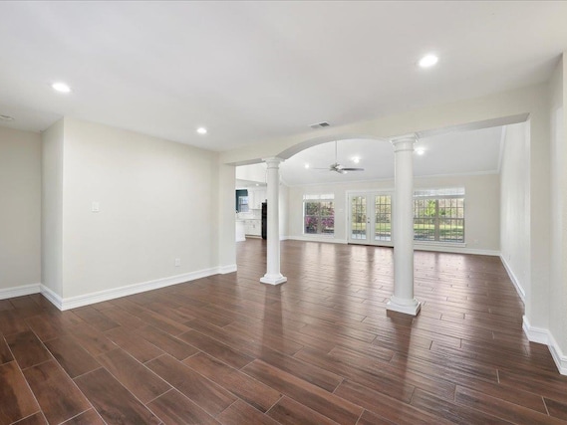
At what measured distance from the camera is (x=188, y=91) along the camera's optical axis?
267 cm

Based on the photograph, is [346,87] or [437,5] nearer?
[437,5]

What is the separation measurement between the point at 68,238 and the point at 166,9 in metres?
3.12

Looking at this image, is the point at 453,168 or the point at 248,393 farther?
the point at 453,168

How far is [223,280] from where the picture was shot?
191 inches

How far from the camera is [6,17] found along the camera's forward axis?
164cm

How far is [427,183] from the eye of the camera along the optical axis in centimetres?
871

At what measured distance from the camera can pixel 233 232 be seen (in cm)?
552

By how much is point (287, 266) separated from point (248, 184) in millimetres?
5803

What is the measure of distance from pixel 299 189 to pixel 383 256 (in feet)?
16.7

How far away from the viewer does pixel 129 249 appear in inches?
157

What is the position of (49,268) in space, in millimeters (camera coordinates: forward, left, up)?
(3752, 3289, -784)

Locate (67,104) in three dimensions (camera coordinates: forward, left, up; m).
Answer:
(2.96, 2.40, 1.20)

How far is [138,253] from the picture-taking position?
162 inches

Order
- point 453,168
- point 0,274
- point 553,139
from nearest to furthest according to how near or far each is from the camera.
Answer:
point 553,139 < point 0,274 < point 453,168

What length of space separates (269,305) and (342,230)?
7332mm

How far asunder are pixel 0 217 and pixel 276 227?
12.9 ft

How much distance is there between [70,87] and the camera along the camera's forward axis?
8.43 ft

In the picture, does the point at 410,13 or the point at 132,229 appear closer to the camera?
the point at 410,13

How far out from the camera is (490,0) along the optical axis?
1.57m

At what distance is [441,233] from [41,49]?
31.7 feet

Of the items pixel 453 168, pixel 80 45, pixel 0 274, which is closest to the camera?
pixel 80 45

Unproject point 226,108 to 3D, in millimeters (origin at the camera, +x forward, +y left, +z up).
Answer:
(3138, 662, 1201)
